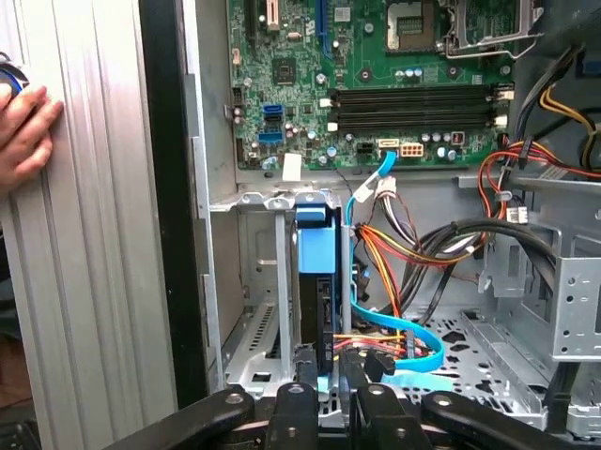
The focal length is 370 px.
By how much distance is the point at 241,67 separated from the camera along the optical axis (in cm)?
33.4

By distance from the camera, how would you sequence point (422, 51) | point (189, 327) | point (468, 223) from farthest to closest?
1. point (422, 51)
2. point (468, 223)
3. point (189, 327)

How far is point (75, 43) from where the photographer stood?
0.360 meters

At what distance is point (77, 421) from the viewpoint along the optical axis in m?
0.434

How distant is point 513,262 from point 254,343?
0.220 meters

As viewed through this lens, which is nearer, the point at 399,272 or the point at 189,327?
the point at 189,327

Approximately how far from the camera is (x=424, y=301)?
369mm

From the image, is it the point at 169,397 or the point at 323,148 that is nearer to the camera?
the point at 323,148

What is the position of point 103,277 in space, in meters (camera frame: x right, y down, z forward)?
(-0.213, 0.052, 0.400)

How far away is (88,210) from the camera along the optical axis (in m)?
0.389

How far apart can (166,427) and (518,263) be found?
0.980ft

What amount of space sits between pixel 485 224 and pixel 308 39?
0.216 meters

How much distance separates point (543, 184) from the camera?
0.264 meters

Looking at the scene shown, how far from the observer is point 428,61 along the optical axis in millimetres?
320

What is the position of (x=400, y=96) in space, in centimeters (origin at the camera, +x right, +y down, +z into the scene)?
(8.7, -11.7, 32.3)

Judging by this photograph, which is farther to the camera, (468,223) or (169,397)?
(169,397)

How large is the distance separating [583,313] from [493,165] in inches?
6.61

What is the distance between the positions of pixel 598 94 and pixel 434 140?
0.150m

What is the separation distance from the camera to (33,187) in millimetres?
387

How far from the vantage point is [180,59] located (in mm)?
188

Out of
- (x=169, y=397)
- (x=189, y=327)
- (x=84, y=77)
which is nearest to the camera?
(x=189, y=327)

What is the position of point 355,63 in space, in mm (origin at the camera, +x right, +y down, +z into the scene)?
(49, -147, 326)

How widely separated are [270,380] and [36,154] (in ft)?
1.066
